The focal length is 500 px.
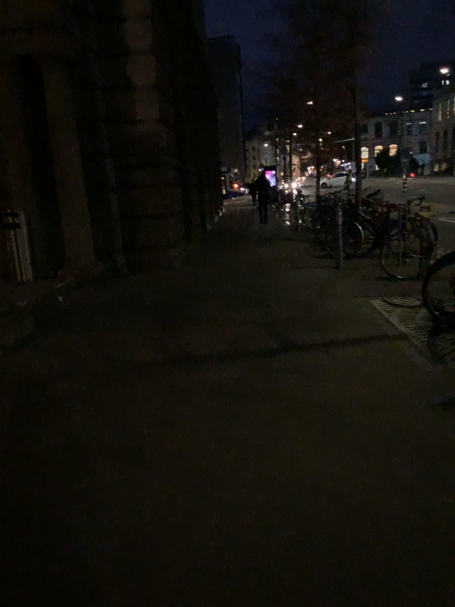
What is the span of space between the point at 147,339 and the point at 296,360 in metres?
1.50

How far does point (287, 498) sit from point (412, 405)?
50.3 inches

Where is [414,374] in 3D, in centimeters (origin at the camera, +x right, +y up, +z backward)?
(138, -57, -369)

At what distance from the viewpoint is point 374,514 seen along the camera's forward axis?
219 centimetres

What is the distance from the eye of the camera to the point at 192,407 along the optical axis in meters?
3.30

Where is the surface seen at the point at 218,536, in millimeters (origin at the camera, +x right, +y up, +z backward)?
(-35, -994, -2090)

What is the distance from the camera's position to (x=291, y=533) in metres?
2.09

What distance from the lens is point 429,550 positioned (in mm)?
1966

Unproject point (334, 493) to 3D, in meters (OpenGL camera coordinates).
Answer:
(0.50, -0.92, -2.34)

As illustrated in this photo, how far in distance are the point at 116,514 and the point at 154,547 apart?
0.99 ft

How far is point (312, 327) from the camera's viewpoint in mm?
4898

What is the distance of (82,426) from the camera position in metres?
3.10

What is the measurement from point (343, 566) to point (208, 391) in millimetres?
1797

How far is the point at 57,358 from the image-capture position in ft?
14.5

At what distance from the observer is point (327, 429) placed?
2.94 m

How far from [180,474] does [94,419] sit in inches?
35.2

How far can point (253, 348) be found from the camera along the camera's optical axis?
440 centimetres
